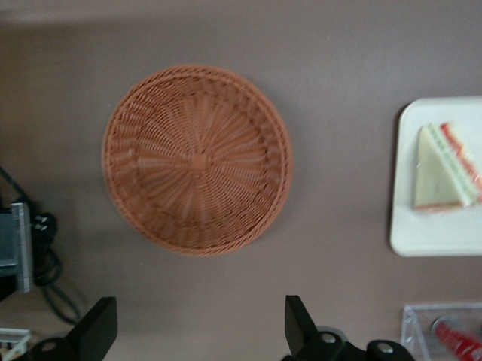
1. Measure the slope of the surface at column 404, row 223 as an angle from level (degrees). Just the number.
1
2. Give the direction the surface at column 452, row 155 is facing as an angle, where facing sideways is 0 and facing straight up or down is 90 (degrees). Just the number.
38
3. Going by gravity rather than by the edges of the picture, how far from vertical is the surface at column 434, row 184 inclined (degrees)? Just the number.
1
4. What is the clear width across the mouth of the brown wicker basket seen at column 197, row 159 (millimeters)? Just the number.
273
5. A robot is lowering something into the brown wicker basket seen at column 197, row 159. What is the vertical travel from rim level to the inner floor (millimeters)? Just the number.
45
